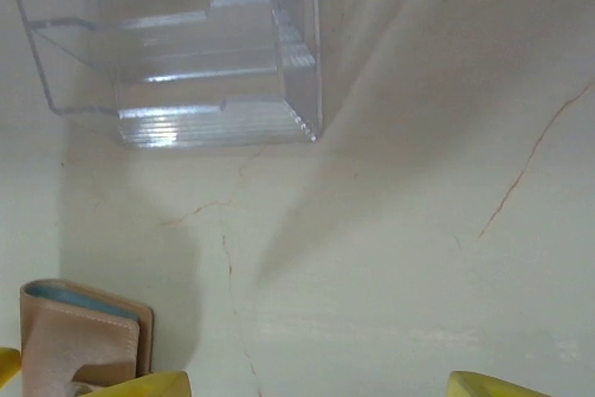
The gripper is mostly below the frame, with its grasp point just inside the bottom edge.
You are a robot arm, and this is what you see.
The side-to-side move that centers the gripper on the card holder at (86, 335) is 4.9 inches left.
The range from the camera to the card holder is 9.8 inches.
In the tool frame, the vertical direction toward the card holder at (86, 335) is down.
